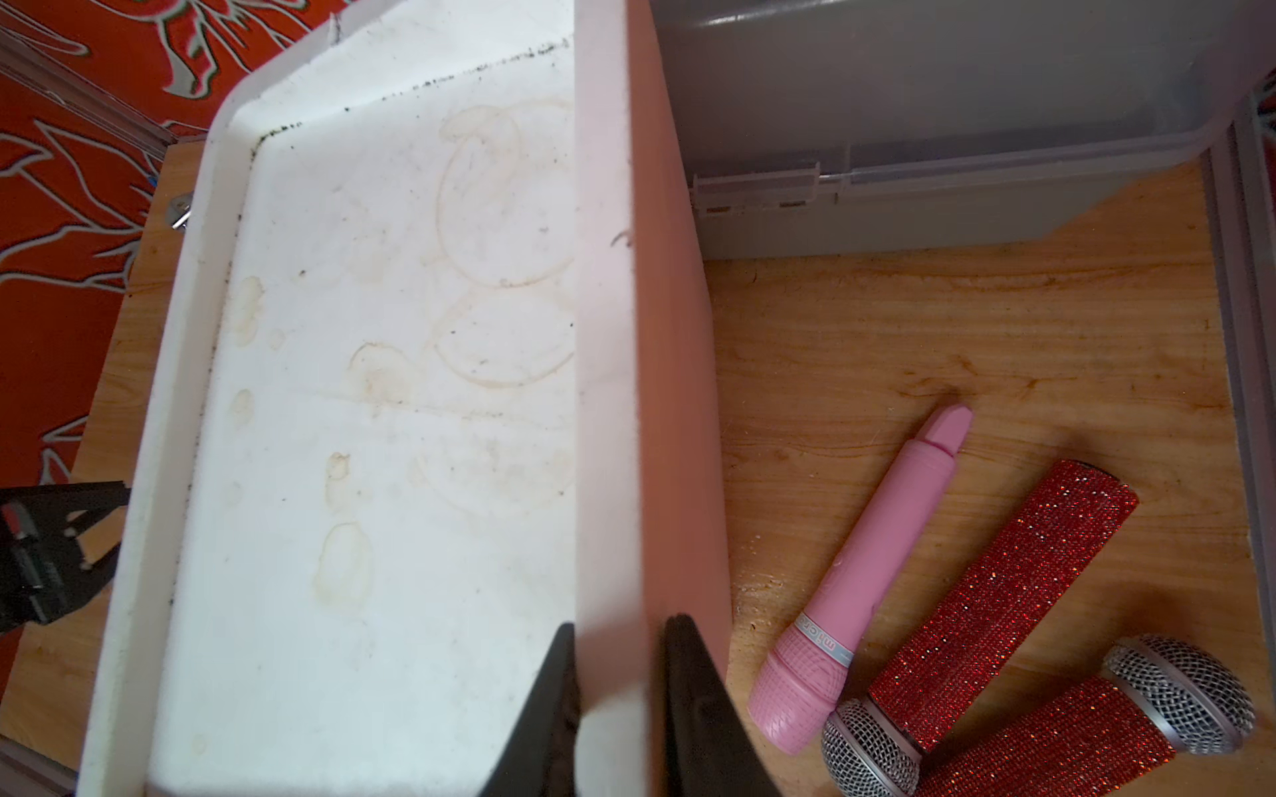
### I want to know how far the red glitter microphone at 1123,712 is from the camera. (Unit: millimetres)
239 millimetres

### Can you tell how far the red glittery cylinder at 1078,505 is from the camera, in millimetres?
259 millimetres

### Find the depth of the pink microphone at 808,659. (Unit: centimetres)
28 centimetres

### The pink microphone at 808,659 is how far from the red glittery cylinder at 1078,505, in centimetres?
18 centimetres

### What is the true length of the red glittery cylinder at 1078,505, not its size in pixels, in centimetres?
18 centimetres

